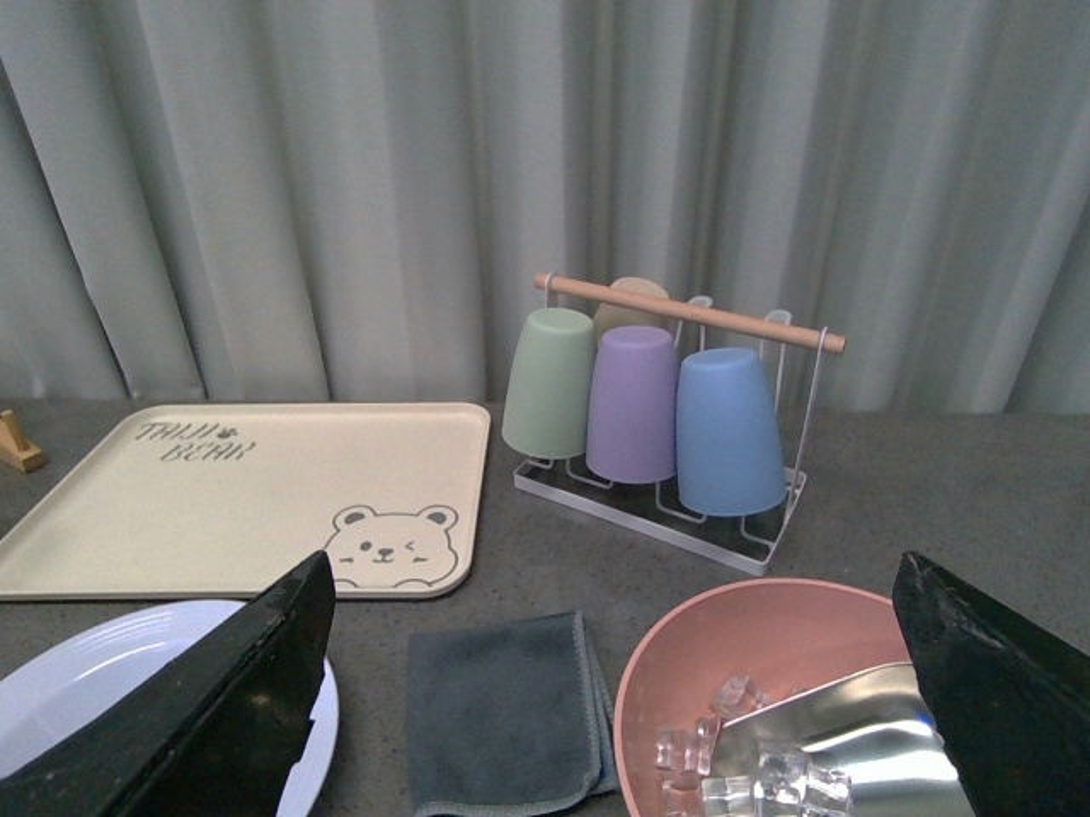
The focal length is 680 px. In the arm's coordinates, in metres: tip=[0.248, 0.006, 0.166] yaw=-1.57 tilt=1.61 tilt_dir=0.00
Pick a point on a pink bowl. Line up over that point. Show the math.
Pink bowl: pixel (789, 634)
Spot straight below the gripper: below the picture
Offset right in the picture ~ 0.122 m
Offset up in the picture ~ 0.200 m
Picture right, in the arm's axes = (cos(yaw), sin(yaw)) = (cos(-1.57), sin(-1.57)) = (0.001, -1.000)
Picture up, in the arm's axes = (-sin(yaw), cos(yaw)) = (1.000, 0.001)
Move = offset right * picture right + offset up * picture up = 0.122 * (0.001, -1.000) + 0.200 * (1.000, 0.001) = (0.200, -0.122) m
Target = tip + move = (0.248, 0.006) + (0.200, -0.122) = (0.448, -0.116) m
Length of the move = sqrt(0.200**2 + (-0.122)**2) = 0.234 m
Lined up already (within 0.02 m)? 0.234 >= 0.02, so no
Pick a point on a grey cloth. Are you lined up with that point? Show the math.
Grey cloth: pixel (508, 722)
Spot straight below the gripper: below the picture
Offset right in the picture ~ -0.039 m
Offset up in the picture ~ 0.191 m
Picture right, in the arm's axes = (cos(yaw), sin(yaw)) = (cos(-1.57), sin(-1.57)) = (0.001, -1.000)
Picture up, in the arm's axes = (-sin(yaw), cos(yaw)) = (1.000, 0.001)
Move = offset right * picture right + offset up * picture up = -0.039 * (0.001, -1.000) + 0.191 * (1.000, 0.001) = (0.191, 0.039) m
Target = tip + move = (0.248, 0.006) + (0.191, 0.039) = (0.439, 0.045) m
Length of the move = sqrt(0.191**2 + 0.039**2) = 0.195 m
Lined up (within 0.02 m)? 0.195 >= 0.02, so no
